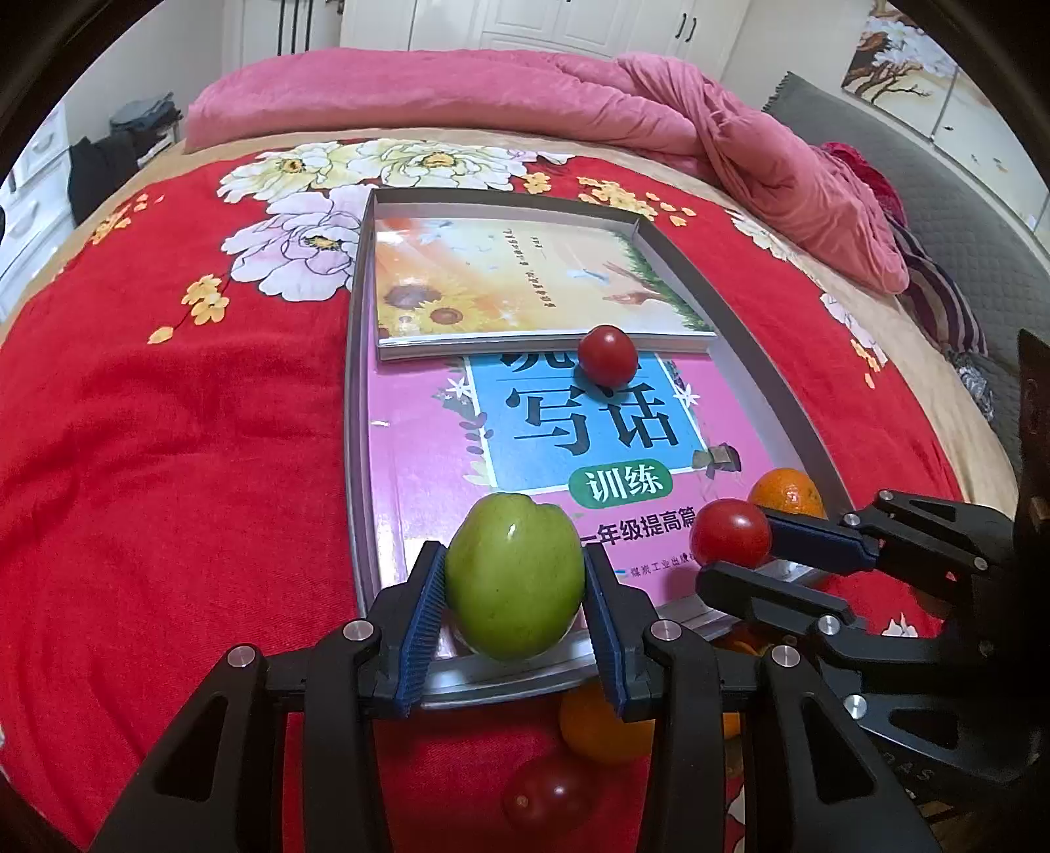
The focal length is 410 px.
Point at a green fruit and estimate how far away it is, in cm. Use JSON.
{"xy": [516, 578], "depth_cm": 9.6}
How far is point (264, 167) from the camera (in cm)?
26.3
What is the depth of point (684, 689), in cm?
5.9
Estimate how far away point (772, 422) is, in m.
0.206
